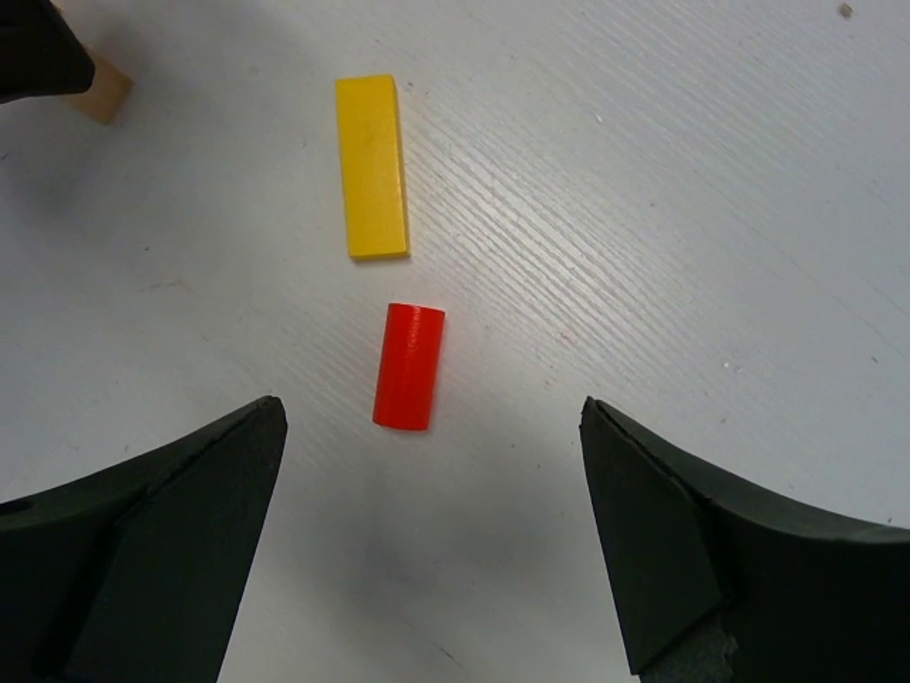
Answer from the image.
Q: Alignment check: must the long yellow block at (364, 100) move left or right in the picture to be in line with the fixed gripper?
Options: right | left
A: right
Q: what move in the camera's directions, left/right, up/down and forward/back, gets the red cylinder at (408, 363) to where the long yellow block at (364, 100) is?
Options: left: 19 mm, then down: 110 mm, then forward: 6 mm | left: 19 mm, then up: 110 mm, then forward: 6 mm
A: left: 19 mm, then up: 110 mm, then forward: 6 mm
